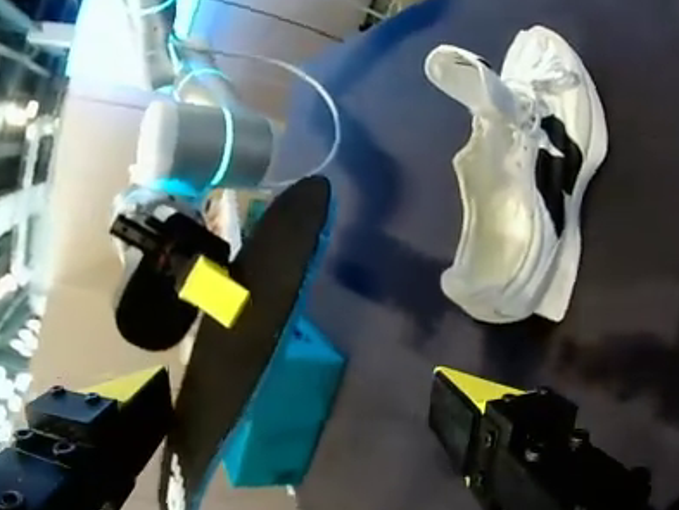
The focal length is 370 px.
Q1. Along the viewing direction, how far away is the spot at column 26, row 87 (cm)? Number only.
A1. 395

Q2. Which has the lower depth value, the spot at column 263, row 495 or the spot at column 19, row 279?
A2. spot at column 263, row 495

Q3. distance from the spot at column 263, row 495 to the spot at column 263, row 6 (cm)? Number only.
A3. 294

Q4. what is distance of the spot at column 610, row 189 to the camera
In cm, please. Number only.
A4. 26

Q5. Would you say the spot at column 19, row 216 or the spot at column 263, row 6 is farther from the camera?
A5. spot at column 19, row 216

